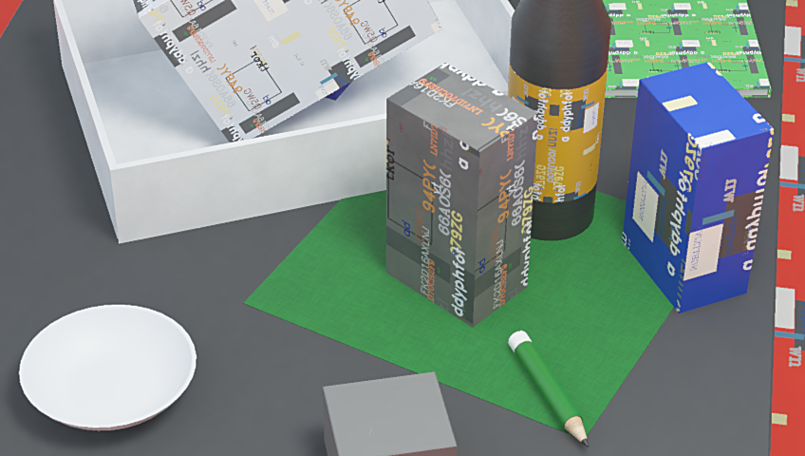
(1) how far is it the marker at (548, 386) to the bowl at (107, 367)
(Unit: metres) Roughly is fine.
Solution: 0.3
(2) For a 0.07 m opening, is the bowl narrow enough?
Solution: nope
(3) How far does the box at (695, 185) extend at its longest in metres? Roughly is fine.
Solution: 0.2
